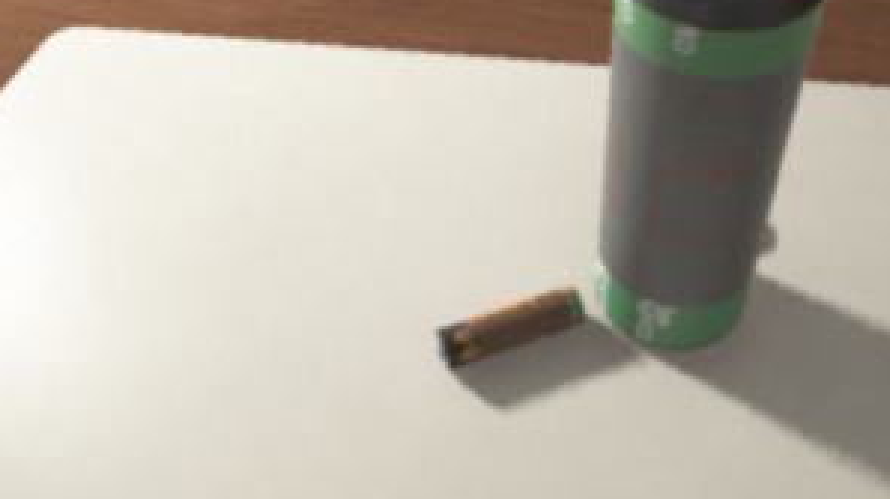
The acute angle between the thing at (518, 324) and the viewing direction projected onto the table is 75 degrees.
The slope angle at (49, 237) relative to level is 0 degrees.
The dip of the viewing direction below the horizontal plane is 47 degrees.
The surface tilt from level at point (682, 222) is 90 degrees.
